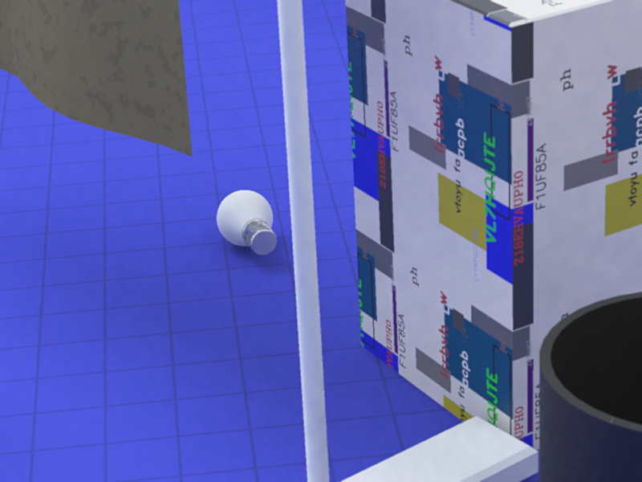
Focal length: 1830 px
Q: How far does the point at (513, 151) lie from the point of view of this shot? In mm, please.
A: Somewhere near 570 mm.
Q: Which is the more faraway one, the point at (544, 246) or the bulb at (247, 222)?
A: The bulb at (247, 222) lies farther out.
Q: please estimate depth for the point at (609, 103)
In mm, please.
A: It's 584 mm away.
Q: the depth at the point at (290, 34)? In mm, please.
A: Approximately 499 mm.
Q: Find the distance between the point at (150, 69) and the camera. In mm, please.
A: It's about 556 mm away.
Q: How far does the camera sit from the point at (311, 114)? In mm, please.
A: It's 911 mm away.
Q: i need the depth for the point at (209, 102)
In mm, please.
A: Maybe 933 mm.
